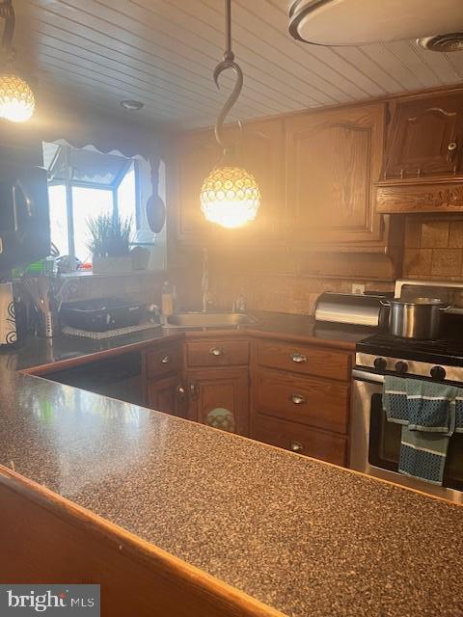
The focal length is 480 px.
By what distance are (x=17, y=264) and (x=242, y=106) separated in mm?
1439

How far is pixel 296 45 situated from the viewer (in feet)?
5.82

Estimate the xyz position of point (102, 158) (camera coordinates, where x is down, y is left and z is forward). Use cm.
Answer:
(-107, 92, 344)

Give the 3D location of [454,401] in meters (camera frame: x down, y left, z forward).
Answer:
(0.39, -0.93, 1.99)

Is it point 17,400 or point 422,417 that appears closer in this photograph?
point 17,400

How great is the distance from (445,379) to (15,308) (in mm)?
1995

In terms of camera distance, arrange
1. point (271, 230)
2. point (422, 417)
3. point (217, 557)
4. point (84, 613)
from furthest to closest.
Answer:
point (271, 230)
point (422, 417)
point (84, 613)
point (217, 557)

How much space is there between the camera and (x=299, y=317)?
3070mm

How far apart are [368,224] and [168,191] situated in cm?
141

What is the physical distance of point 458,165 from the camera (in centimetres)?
224

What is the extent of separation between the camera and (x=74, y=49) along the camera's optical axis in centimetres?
183

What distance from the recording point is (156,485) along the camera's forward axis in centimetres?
92

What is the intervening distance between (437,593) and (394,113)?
2.36 m

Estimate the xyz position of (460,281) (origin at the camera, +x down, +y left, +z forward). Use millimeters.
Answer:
(-146, -1220, 2559)

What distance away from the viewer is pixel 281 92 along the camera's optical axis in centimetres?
236

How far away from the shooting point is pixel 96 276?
2.88m

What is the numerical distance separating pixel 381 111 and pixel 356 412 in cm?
154

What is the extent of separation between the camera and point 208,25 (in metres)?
1.63

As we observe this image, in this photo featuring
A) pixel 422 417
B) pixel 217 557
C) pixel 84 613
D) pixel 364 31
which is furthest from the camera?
pixel 422 417

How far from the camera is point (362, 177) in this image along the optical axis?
102 inches

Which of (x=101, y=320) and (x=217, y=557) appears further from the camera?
(x=101, y=320)

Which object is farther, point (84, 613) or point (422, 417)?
point (422, 417)

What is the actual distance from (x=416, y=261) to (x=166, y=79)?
165cm
